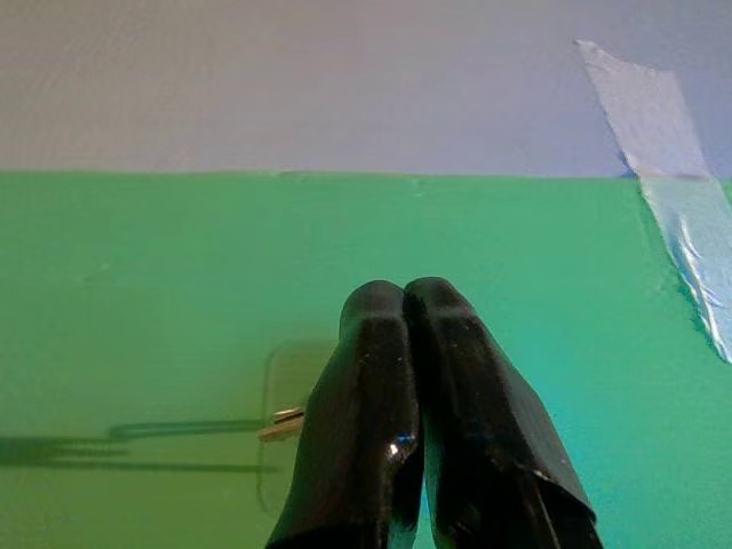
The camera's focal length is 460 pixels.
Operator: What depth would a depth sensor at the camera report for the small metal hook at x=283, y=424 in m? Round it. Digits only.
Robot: 0.13
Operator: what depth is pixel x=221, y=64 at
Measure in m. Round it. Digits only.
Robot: 0.21
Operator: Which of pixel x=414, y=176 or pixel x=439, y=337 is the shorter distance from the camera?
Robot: pixel x=439, y=337
